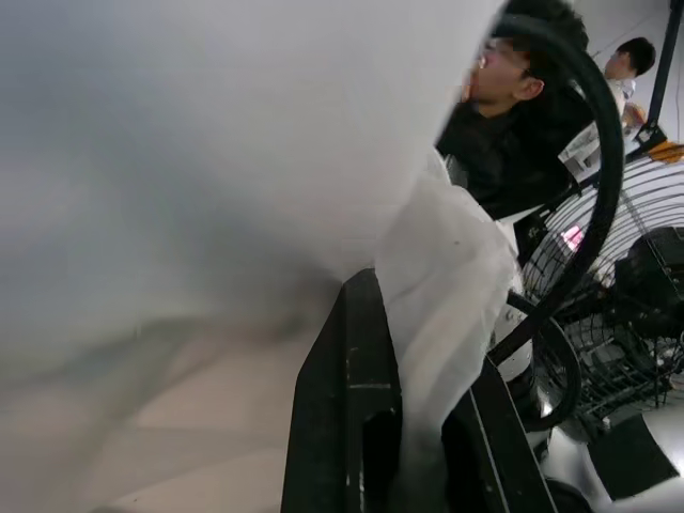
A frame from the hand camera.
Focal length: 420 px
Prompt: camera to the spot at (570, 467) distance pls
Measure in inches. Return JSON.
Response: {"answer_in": 11.6}

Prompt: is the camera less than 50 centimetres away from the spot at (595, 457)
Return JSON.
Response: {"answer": true}

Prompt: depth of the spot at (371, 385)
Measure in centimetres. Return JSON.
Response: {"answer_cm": 6.1}

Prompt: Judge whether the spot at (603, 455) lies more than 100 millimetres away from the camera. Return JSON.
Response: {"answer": true}

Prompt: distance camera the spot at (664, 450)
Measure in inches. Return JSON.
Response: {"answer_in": 10.7}

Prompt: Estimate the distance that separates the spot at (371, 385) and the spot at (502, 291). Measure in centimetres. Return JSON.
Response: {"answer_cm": 2.6}

